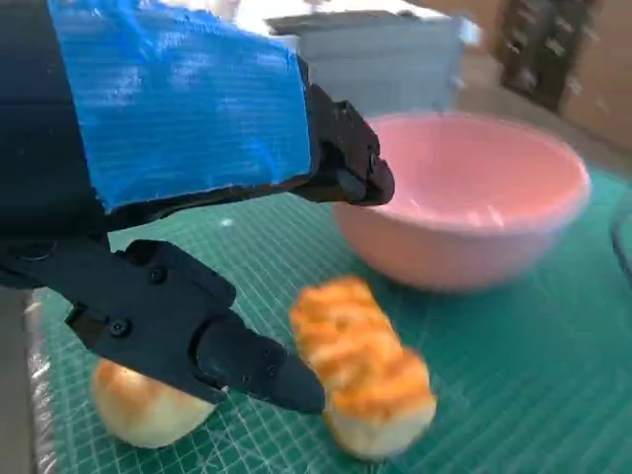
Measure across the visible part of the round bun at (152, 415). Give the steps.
True size ≈ 5.7 cm
Edge pixels: (92, 391), (189, 431)
Apparent size = √((189 - 92)² + (431 - 391)²) = 105 px
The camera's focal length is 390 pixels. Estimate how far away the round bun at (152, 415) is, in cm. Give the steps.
Distance from the camera = focal length × true size / apparent size = 390 × 5.7 / 105 = 21.2 cm
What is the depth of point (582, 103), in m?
2.327
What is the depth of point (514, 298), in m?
0.313
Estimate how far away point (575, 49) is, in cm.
234.5
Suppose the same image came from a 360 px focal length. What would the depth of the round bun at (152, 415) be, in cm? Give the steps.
Distance from the camera = focal length × true size / apparent size = 360 × 5.7 / 105 = 19.5 cm
